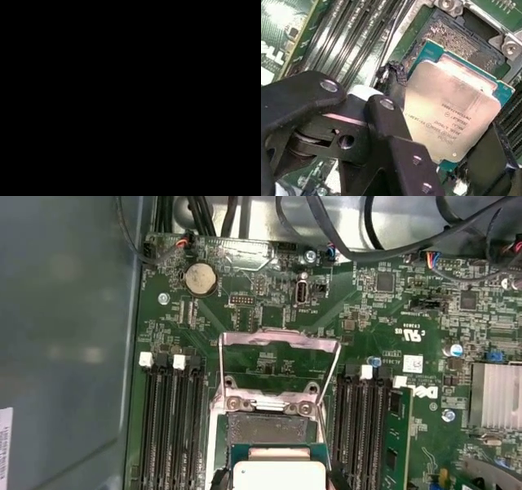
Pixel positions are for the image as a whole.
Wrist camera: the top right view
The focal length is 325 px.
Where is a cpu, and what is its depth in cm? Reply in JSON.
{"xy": [454, 111], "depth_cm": 14.8}
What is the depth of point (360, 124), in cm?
10.6
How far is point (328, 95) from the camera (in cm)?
10.3
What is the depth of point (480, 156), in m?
0.151
